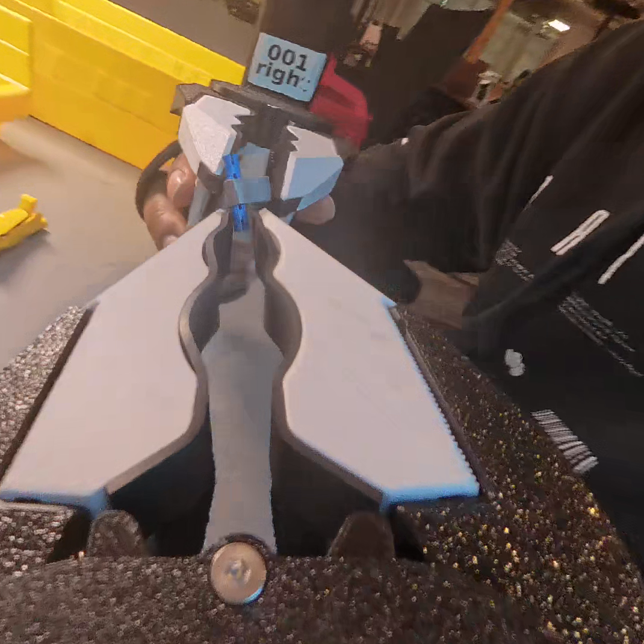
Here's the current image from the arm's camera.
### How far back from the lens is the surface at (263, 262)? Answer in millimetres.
Estimated at 125 mm.

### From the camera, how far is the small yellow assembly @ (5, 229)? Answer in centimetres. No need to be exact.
26 cm.

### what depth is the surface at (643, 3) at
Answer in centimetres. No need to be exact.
Its depth is about 495 cm.

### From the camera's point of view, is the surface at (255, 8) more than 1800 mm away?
yep

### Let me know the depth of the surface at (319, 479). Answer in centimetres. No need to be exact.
7 cm, roughly.

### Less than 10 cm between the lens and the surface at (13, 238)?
nope

